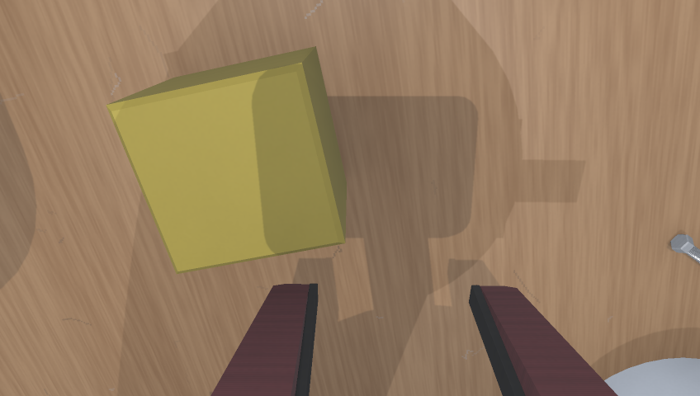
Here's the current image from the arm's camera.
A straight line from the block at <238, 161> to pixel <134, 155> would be 1.8 centimeters long.
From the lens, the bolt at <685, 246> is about 12.2 centimeters away.
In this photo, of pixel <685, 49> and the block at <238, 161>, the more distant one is pixel <685, 49>.
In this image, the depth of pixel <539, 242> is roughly 12.7 centimeters.
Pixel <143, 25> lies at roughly 10.5 centimeters from the camera.
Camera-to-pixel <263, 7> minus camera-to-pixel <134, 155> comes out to 2.3 centimeters.
